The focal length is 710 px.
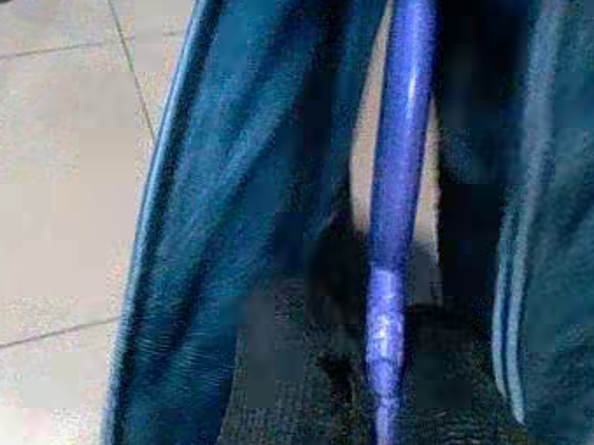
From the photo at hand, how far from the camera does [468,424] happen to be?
6.7cm

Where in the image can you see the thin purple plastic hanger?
(407, 109)

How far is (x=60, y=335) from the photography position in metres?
0.89

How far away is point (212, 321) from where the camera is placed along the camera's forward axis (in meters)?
0.10

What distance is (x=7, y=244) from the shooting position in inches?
37.61

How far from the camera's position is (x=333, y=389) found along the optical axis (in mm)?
69

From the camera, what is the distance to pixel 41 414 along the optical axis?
0.84m

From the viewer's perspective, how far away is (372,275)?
0.278ft
